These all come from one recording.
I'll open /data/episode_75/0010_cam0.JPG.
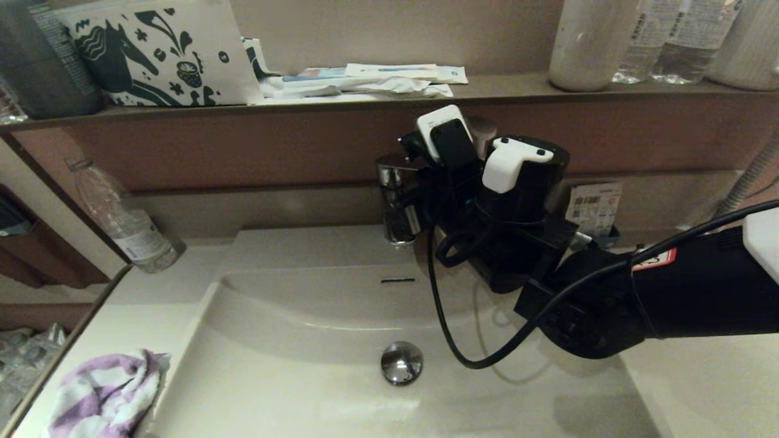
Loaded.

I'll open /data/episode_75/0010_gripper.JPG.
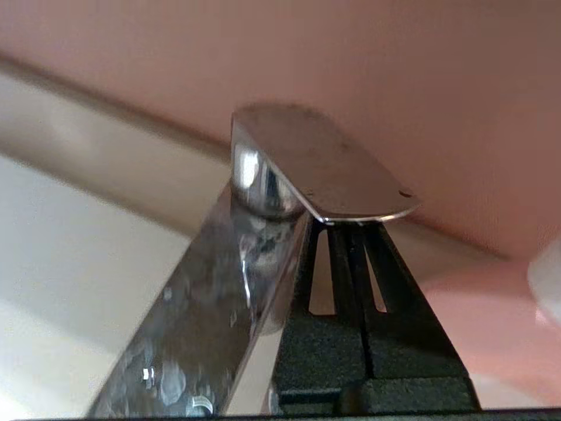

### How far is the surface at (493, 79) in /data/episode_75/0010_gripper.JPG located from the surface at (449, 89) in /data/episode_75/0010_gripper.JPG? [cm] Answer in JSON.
{"result_cm": 2.1}

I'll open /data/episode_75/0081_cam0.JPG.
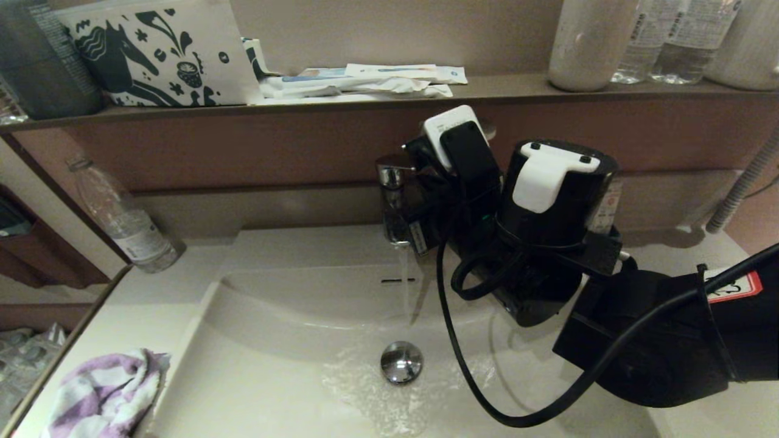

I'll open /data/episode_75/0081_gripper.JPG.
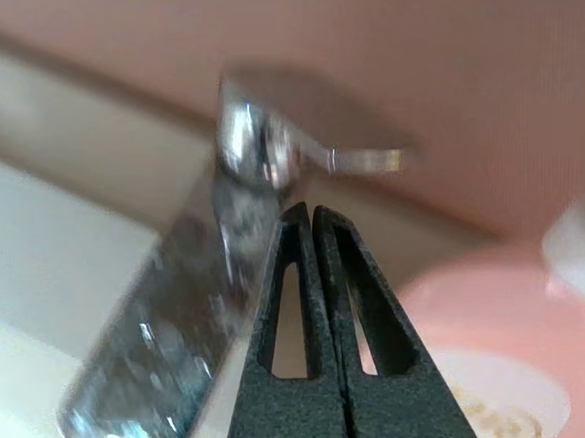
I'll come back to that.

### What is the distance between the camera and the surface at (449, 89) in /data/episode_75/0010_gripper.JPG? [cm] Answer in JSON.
{"result_cm": 18.2}

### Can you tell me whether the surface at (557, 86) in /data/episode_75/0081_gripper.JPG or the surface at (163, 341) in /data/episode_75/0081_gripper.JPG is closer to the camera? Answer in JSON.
{"result": "surface at (163, 341) in /data/episode_75/0081_gripper.JPG"}

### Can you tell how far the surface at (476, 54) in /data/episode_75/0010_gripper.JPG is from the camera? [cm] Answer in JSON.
{"result_cm": 16.6}

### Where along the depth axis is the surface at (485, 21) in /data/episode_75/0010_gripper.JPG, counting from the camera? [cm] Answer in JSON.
{"result_cm": 15.6}

